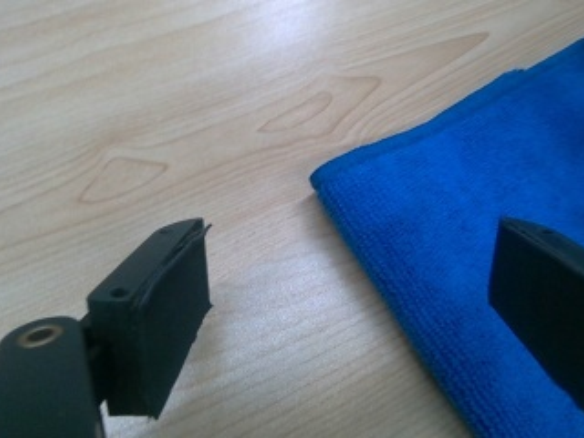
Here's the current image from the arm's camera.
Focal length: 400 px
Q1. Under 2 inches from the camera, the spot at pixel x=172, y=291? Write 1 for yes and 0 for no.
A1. 0

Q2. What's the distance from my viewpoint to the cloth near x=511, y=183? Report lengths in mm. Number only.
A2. 152

